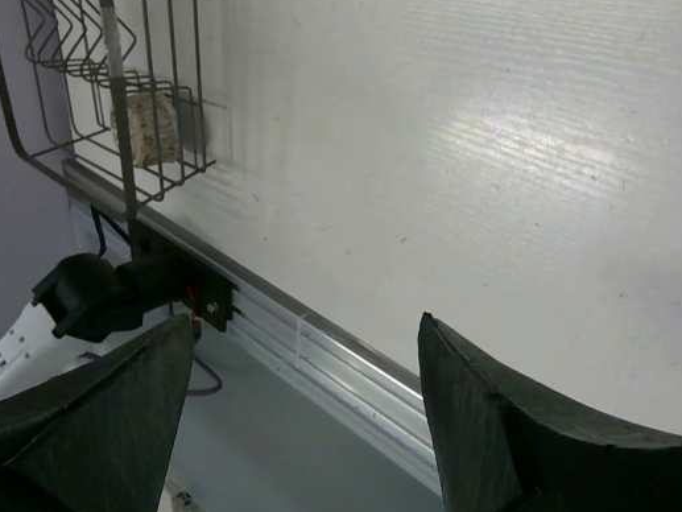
Should the gripper move right or left so that it ends up closer to the rack at column 115, row 67?
Answer: left
As pictured, is the speckled cup at column 160, row 126 to the right or the left of the gripper fingers?
Answer: left
Would a 6.9 inches advance of the gripper leave its fingertips short of the spot where they're even with the speckled cup at column 160, row 126?
Answer: Yes.
